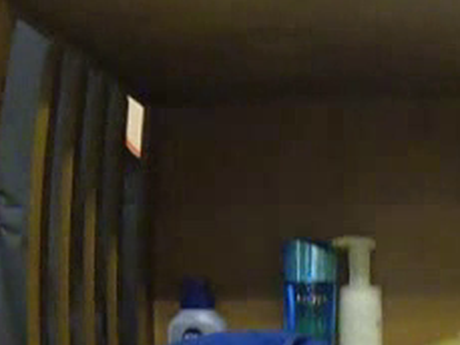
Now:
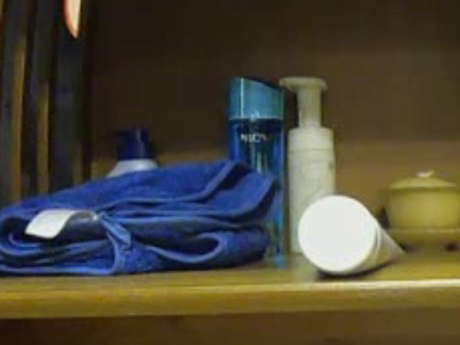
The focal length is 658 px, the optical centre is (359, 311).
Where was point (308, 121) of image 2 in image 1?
[358, 280]
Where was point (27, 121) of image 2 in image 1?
[99, 266]
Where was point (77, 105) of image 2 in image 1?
[140, 234]
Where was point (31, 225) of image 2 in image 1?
out of view
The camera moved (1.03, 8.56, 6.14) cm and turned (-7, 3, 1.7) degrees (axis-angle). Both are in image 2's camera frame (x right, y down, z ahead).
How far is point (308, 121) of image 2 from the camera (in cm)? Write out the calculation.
Match in image 1: (358, 280)
Lens distortion: too large to triangulate
Depth ~ 60.7 cm
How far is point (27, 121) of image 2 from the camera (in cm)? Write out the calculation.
Match in image 1: (99, 266)
Lens distortion: too large to triangulate
Depth ~ 49.4 cm
